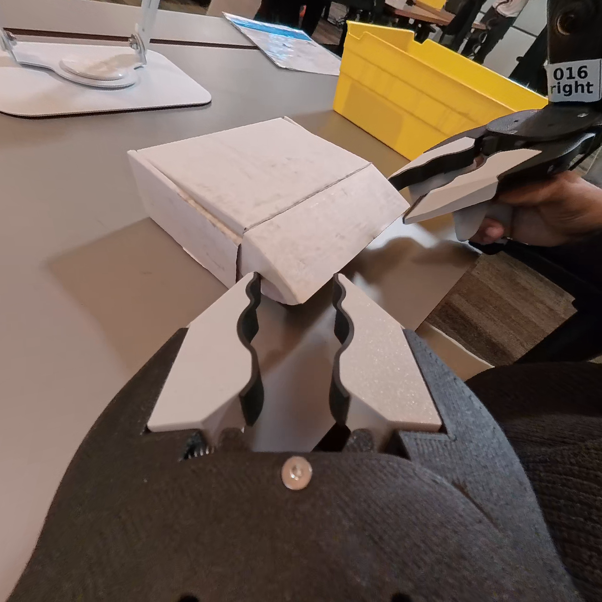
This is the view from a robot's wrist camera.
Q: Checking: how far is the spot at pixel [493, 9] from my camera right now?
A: 2903 mm
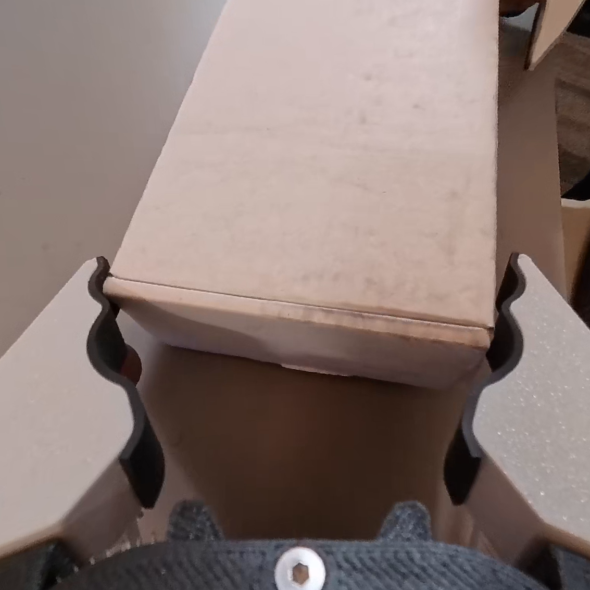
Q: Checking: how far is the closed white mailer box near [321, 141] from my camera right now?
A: 129 mm
